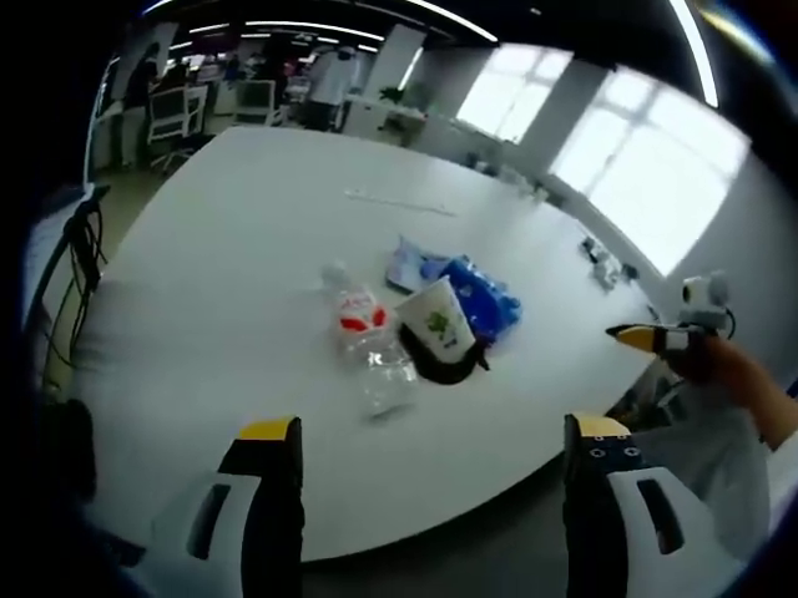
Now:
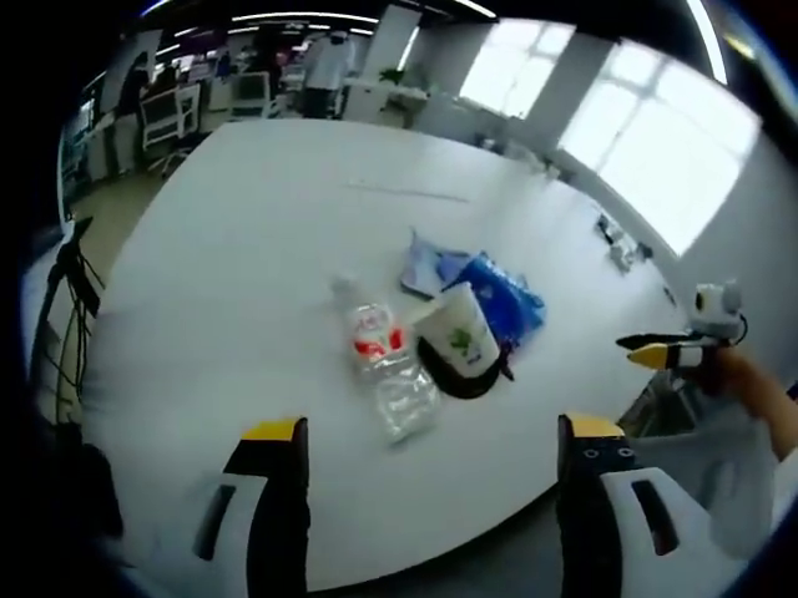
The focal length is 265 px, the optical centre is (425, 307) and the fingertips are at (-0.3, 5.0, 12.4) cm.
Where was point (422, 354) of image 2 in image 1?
[403, 339]
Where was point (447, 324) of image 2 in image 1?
[425, 308]
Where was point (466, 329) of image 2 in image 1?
[443, 313]
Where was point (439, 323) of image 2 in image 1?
[418, 307]
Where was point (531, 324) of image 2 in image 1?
[508, 322]
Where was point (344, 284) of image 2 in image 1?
[335, 271]
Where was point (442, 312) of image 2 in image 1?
[421, 296]
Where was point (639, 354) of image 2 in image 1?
[624, 335]
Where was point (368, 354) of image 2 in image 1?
[352, 329]
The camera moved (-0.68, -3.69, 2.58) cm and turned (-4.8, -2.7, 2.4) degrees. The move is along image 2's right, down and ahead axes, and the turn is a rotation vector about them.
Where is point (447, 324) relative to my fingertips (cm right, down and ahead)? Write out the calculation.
Same point in image 1: (425, 308)
Lens distortion: small
With the camera's turn undone = (425, 308) rotated by (4.8, 2.7, -2.4) degrees = (437, 285)
Parallax in y = 285 - 324 = -39 px
Pixels from centre = 285 - 307 = -22 px
Depth = (focal length × move down - pixels from centre × move ahead) / parallax = (265 × (-3.69) - (-22) × 2.58) / (-39) = (-977.85 - (-56.76)) / (-39) = -921.09 / (-39) = 23.6 cm
Right of the camera = (x - centre x) × depth / focal length = (447 - 425) × 23.6 / 265 = 2.0 cm
Down from the camera = (y - centre y) × depth / focal length = (324 - 307) × 23.6 / 265 = 1.5 cm
From the fingertips = (right, down, depth) - fingertips = (2.0, 1.5, 23.6) - (-0.3, 5.0, 12.4) = (2.3, -3.5, 11.2) cm
Between the fingers? no
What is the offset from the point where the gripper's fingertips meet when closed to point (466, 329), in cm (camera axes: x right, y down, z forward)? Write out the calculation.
Same point in image 1: (443, 313)
Lens distortion: small
With the camera's turn undone = (443, 313) rotated by (4.8, 2.7, -2.4) degrees = (455, 290)
Parallax in y = 290 - 329 = -39 px
Pixels from centre = 290 - 307 = -17 px
Depth = (focal length × move down - pixels from centre × move ahead) / parallax = (265 × (-3.69) - (-17) × 2.58) / (-39) = (-977.85 - (-43.86)) / (-39) = -933.99 / (-39) = 23.9 cm
Right of the camera = (x - centre x) × depth / focal length = (466 - 425) × 23.9 / 265 = 3.7 cm
Down from the camera = (y - centre y) × depth / focal length = (329 - 307) × 23.9 / 265 = 2.0 cm
From the fingertips = (right, down, depth) - fingertips = (3.7, 2.0, 23.9) - (-0.3, 5.0, 12.4) = (4.0, -3.0, 11.5) cm
Between the fingers? no
